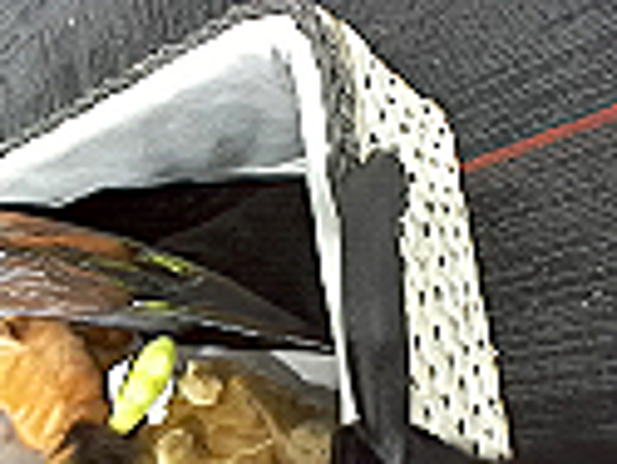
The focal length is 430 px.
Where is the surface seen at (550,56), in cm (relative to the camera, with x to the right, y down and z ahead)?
(15.4, -11.2, 27.4)

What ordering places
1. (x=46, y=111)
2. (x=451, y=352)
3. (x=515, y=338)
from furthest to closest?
1. (x=46, y=111)
2. (x=515, y=338)
3. (x=451, y=352)

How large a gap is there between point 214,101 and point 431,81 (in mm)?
172

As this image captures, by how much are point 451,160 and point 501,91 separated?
0.190 feet

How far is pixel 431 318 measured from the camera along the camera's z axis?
20.4 centimetres

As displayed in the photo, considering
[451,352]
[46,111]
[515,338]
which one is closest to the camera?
[451,352]

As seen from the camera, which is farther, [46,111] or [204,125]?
[46,111]

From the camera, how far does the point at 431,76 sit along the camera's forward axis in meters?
0.312

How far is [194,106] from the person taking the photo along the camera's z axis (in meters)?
0.219

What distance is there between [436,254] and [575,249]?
100 mm

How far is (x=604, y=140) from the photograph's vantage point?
0.256 metres

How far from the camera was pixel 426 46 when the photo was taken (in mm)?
315

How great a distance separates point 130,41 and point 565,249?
0.480 m

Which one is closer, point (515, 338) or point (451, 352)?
point (451, 352)

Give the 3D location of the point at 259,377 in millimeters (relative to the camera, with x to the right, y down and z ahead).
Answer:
(-35, 103, 303)

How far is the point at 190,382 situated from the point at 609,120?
12.00 inches

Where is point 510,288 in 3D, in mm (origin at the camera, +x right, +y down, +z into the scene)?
(131, 37, 278)

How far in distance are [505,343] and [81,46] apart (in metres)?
0.569

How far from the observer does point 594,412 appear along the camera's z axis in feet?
0.823

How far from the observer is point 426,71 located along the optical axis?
12.37 inches

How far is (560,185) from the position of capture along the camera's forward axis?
0.267 m

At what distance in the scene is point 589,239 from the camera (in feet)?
0.844
